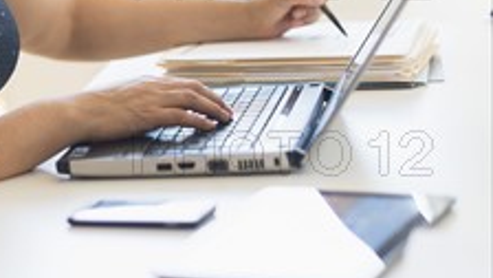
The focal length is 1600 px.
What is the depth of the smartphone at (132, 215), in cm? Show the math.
Edge pixels: (71, 213), (213, 216)
Actual size across the view ~ 12.1 cm
Apparent size = sqrt((213 - 71)**2 + (216 - 213)**2) = 142 px
Depth = focal length * actual size / apparent size = 1600 * 12.1 / 142 = 136.3 cm
